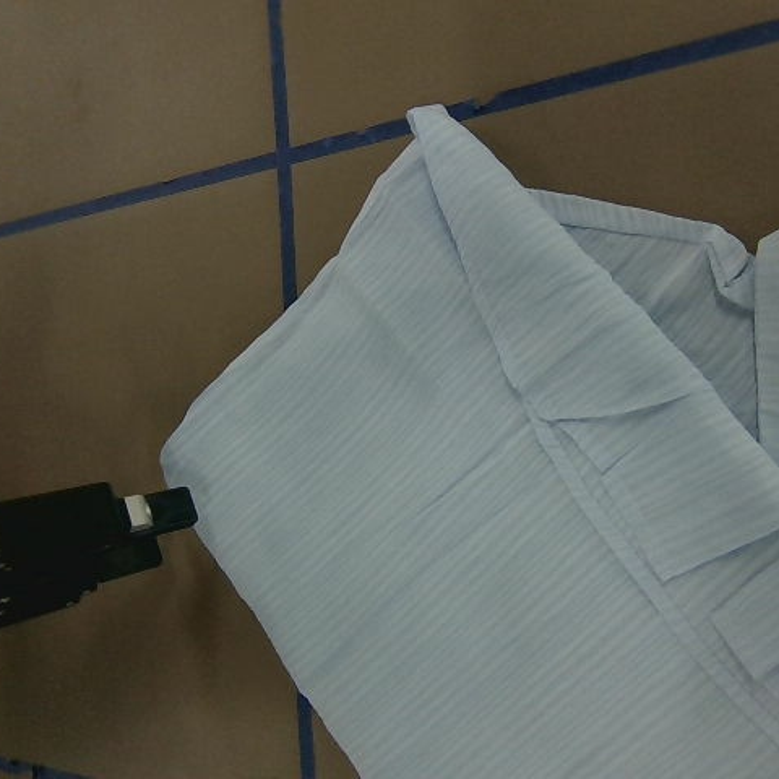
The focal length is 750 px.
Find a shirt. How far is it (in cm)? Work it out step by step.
Position in the image: (505, 534)
Opposite edges: (276, 648), (778, 395)
Span in pixels = sqrt((778 - 276)^2 + (648 - 395)^2) = 562 px
Actual span: about 29.3 cm
Distance = focal length * actual span / span in pixels = 750 * 29.3 / 562 = 39.1 cm
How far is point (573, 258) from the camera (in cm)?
35.6
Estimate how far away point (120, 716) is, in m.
0.490
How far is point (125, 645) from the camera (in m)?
0.490
